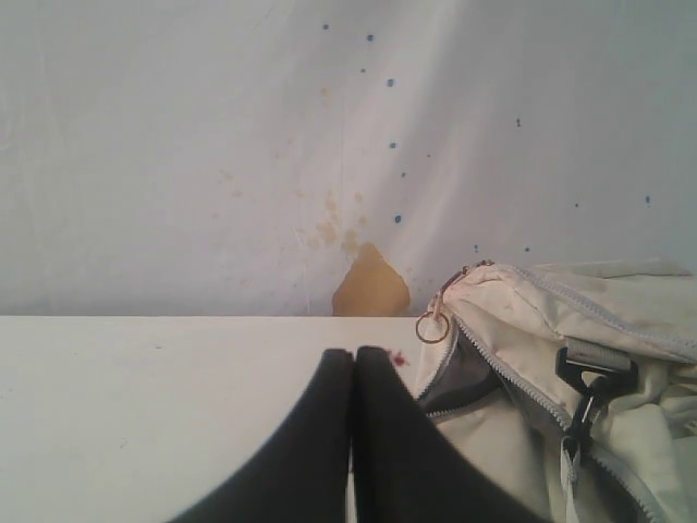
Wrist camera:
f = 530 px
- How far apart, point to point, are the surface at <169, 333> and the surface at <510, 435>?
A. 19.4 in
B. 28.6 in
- A
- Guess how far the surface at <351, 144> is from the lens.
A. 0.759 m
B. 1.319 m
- A
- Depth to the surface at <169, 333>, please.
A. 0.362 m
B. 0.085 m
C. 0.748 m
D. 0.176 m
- C
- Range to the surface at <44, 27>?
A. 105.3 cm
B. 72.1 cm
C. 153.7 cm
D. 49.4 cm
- B
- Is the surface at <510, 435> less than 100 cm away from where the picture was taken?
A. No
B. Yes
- B
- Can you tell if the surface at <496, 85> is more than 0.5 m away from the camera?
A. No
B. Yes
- B
